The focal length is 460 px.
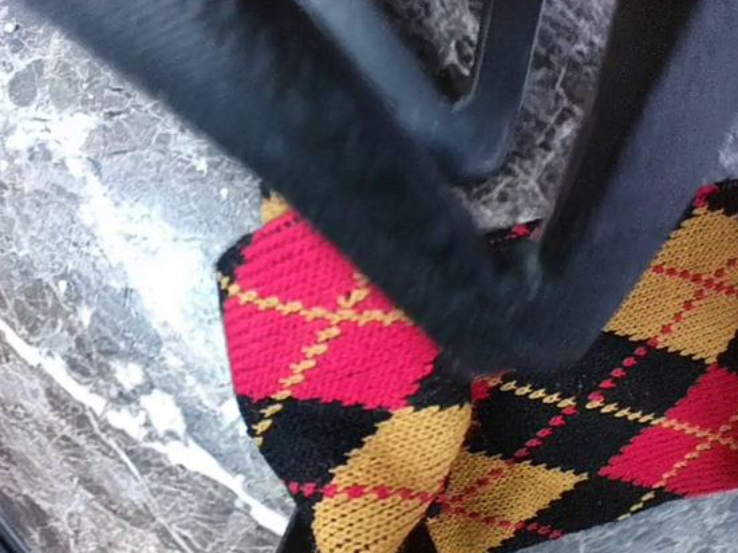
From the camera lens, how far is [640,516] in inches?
3.61

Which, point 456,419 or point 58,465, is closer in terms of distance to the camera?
point 456,419

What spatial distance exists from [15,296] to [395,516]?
0.405 ft

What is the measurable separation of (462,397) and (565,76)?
73 millimetres

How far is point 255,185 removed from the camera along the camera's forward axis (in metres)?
0.099

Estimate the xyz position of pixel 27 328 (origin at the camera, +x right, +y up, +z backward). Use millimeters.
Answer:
(-101, -15, -109)

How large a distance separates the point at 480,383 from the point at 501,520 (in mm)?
34

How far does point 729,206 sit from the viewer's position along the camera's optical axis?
86 millimetres

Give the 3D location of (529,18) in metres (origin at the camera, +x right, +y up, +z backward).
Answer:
(0.030, 0.047, -0.072)

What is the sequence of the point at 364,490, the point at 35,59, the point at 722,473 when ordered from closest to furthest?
the point at 364,490, the point at 722,473, the point at 35,59

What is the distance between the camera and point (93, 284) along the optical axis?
10.6 cm

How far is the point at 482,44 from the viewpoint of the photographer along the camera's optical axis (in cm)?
7.6

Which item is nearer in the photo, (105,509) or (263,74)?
(263,74)

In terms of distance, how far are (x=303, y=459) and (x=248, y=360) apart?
0.018 meters

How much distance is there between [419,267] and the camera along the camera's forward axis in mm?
42

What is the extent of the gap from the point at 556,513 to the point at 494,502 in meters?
0.016

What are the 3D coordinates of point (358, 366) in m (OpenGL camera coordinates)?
(-0.002, -0.014, -0.069)

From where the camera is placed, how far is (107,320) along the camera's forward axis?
105 millimetres

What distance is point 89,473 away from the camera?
0.357 feet

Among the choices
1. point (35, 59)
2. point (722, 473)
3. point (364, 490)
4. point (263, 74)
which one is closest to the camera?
point (263, 74)

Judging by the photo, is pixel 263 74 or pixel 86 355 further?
pixel 86 355

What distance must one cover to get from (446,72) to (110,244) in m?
0.091

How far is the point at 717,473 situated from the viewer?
0.085 meters
